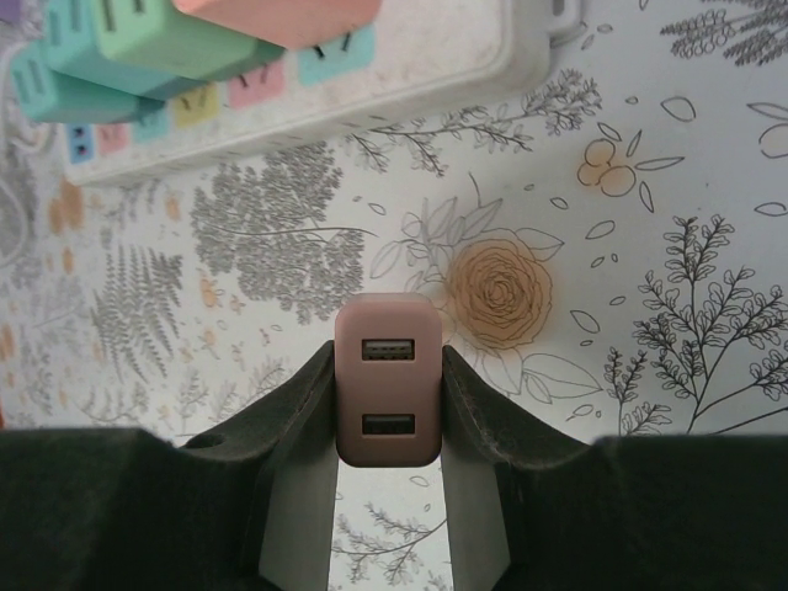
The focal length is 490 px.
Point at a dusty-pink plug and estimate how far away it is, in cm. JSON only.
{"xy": [388, 400], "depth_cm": 11.7}
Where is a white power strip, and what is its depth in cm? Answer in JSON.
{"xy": [432, 49], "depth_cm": 13.3}
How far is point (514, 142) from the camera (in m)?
0.15
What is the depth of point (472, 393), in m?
0.10
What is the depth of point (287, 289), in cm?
23.3
